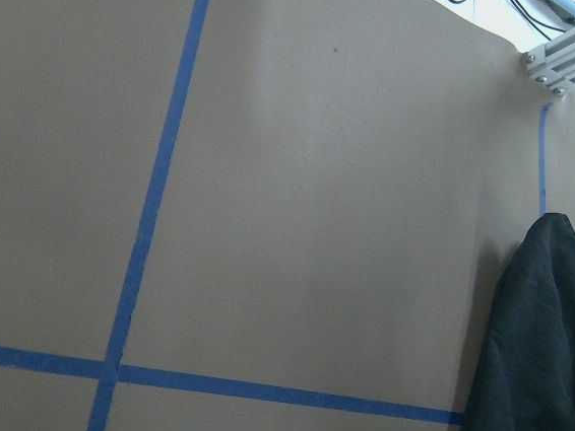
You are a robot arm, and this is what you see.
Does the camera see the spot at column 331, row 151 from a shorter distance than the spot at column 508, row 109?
Yep
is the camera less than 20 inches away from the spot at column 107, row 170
Yep
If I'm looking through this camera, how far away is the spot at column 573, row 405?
~16.1 inches
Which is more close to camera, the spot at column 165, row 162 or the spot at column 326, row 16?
The spot at column 165, row 162
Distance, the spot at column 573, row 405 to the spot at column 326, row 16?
~15.7 inches
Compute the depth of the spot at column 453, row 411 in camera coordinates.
~15.2 inches
